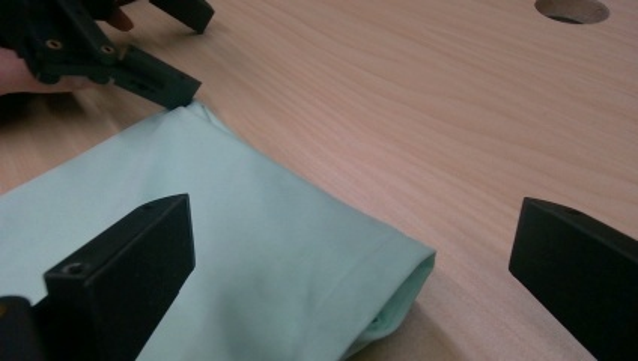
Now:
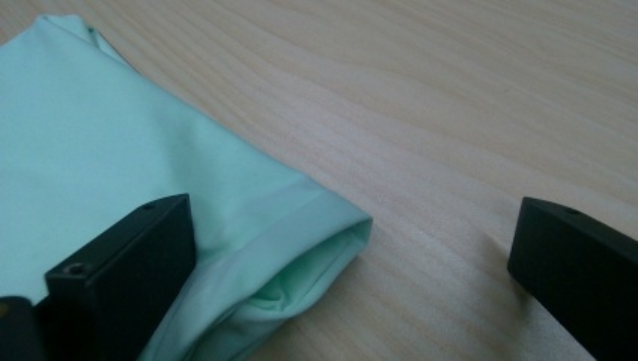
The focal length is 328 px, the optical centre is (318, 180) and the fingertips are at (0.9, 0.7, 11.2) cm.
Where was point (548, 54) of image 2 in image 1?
[574, 91]
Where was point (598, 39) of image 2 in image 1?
[610, 82]
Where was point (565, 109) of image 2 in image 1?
[589, 126]
